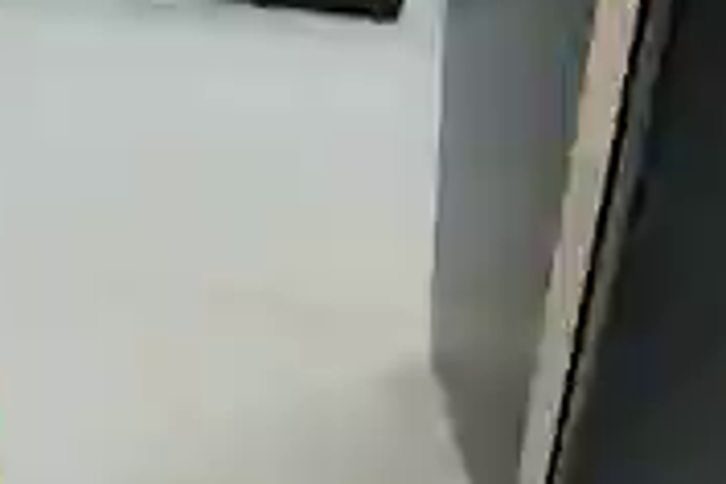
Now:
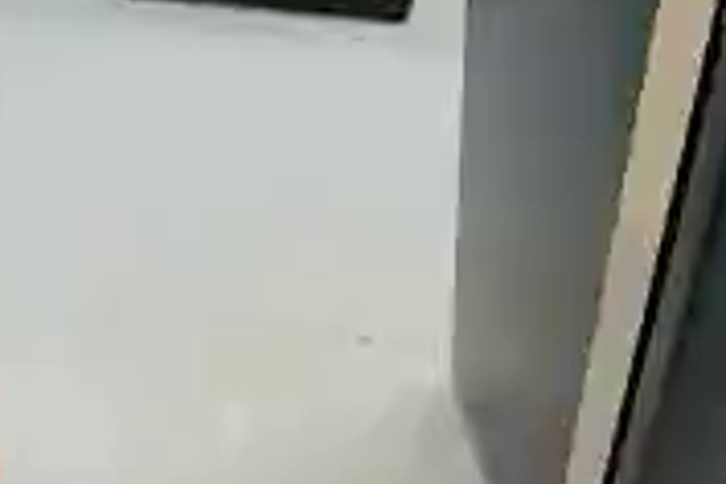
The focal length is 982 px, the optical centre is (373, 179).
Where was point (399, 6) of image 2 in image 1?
[391, 4]
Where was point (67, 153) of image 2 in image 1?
[67, 134]
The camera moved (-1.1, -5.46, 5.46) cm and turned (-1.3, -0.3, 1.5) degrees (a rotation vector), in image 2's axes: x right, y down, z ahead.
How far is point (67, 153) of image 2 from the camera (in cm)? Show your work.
In image 1: (67, 134)
Lens distortion: small
Corrected for the turn = (67, 134) rotated by (1.3, 0.3, -1.5) degrees = (71, 120)
Disparity in y = 120 − 153 = -33 px
Pixels from centre = 120 − 179 = -59 px
Depth = (focal length × move down − pixels from centre × move ahead) ÷ disparity = (982 × (-5.46) − (-59) × 5.46) ÷ (-33) = (-5361.72 − (-322.14)) ÷ (-33) = -5039.58 ÷ (-33) = 152.7 cm
